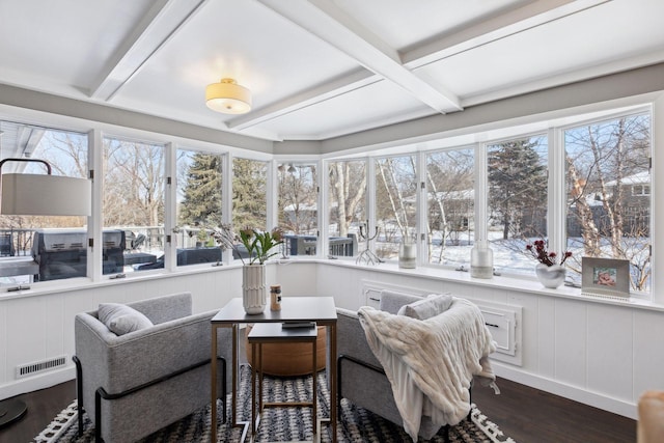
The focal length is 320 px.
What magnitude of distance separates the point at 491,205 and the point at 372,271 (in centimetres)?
150

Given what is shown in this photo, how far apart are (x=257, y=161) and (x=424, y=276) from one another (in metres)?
2.73

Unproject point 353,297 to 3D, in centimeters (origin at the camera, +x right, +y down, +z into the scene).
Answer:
(27, 96, 409)

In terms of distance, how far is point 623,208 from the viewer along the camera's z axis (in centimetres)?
257

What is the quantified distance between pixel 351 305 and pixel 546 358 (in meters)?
2.11

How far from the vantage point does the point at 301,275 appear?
14.8 feet

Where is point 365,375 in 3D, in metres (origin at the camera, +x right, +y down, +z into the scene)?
(0.22, 0.99, 2.09)

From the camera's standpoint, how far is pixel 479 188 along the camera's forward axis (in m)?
3.48

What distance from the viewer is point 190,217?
382 cm

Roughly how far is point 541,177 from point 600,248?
0.78m

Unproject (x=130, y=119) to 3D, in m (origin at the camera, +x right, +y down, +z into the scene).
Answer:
(-2.05, -1.03, 3.27)

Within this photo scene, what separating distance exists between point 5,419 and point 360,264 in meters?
3.38

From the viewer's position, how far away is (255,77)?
104 inches

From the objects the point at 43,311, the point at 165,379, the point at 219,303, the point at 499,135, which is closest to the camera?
the point at 165,379

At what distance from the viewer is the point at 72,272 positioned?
118 inches

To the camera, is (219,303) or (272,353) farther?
(219,303)

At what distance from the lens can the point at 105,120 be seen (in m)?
3.11

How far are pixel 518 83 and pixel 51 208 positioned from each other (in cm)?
359

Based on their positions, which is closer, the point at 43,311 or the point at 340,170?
the point at 43,311

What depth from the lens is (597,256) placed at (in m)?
2.72

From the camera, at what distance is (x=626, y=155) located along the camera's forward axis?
256cm

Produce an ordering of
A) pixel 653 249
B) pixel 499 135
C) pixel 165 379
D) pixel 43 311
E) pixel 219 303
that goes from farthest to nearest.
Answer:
pixel 219 303
pixel 499 135
pixel 43 311
pixel 653 249
pixel 165 379

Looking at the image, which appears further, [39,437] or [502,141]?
[502,141]
